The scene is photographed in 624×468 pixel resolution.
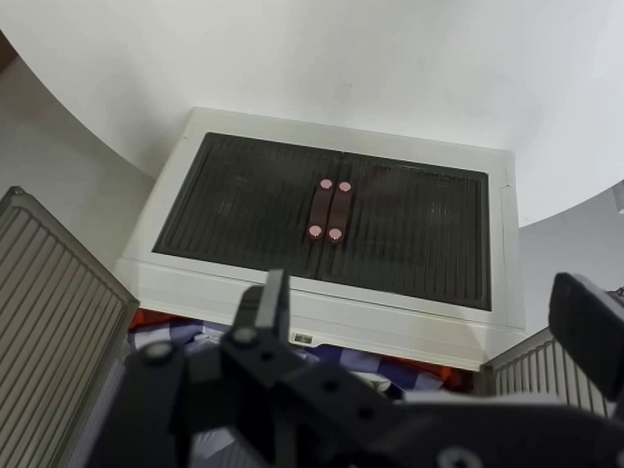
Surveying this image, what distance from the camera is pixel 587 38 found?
47.5cm

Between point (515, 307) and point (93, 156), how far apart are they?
944 mm

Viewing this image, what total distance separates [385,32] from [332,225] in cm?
22.2

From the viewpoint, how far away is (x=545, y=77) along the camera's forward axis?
1.701 ft

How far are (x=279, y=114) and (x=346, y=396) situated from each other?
596 millimetres

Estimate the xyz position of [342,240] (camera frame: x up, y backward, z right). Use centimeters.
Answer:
(-0.7, -55.3, 3.5)

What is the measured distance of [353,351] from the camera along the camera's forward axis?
1.696 feet

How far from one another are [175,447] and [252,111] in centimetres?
61.4

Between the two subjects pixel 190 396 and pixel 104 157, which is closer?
pixel 190 396

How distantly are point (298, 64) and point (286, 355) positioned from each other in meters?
0.523

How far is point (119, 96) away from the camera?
703 millimetres

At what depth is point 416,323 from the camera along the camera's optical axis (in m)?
0.486

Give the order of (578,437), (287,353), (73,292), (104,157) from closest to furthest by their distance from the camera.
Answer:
(578,437)
(287,353)
(73,292)
(104,157)

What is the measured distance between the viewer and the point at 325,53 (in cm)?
55.6

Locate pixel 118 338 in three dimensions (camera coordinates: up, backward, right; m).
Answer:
(-0.107, -0.494, -0.197)

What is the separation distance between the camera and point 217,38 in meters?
0.579

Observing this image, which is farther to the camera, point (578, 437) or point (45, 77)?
point (45, 77)

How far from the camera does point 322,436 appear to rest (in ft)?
0.283

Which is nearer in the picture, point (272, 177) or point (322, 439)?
point (322, 439)

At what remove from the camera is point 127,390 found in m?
0.095

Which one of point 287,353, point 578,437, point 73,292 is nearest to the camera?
point 578,437

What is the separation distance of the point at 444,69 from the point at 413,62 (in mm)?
36

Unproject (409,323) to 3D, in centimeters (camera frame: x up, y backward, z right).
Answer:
(-9.2, -48.6, 10.0)
